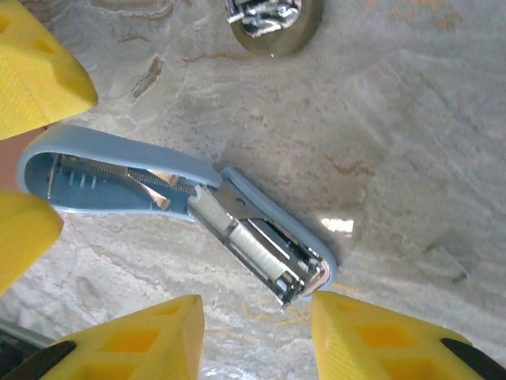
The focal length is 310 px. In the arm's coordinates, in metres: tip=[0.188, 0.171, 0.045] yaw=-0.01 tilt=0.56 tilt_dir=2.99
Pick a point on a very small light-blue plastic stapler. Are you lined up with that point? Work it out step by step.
Very small light-blue plastic stapler: at (83, 169)
Where the gripper would land: (287, 272)
Error right in the picture ≈ -0.058 m
Error up in the picture ≈ 0.037 m
Picture right, in the arm's axes = (cos(yaw), sin(yaw)) = (cos(-0.01), sin(-0.01)) = (1.000, -0.010)
Picture up, in the arm's axes = (-sin(yaw), cos(yaw)) = (0.010, 1.000)
Move = error right * picture right + error up * picture up = -0.058 * (1.000, -0.010) + 0.037 * (0.010, 1.000) = (-0.058, 0.038) m
Target = tip + move = (0.188, 0.171) + (-0.058, 0.038) = (0.130, 0.209) m
Length of the move = sqrt((-0.058)^2 + 0.038^2) = 0.069 m
Lined up (within 0.02 m)? 0.069 >= 0.02, so no
